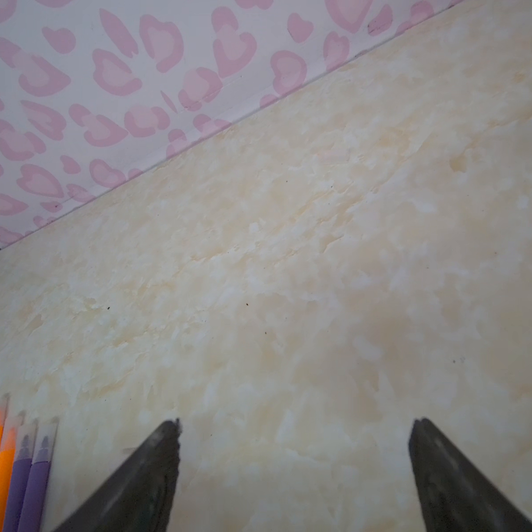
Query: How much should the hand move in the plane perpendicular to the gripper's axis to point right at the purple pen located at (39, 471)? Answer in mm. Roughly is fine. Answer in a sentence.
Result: I'd say 262 mm to the left and 224 mm down.
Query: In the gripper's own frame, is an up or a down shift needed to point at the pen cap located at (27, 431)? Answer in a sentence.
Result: For pointing at the pen cap located at (27, 431), the required vertical shift in gripper coordinates is down.
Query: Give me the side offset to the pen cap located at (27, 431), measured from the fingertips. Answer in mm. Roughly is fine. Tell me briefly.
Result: Maybe 312 mm to the left.
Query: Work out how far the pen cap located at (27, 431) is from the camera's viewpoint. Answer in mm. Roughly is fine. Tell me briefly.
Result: About 348 mm.
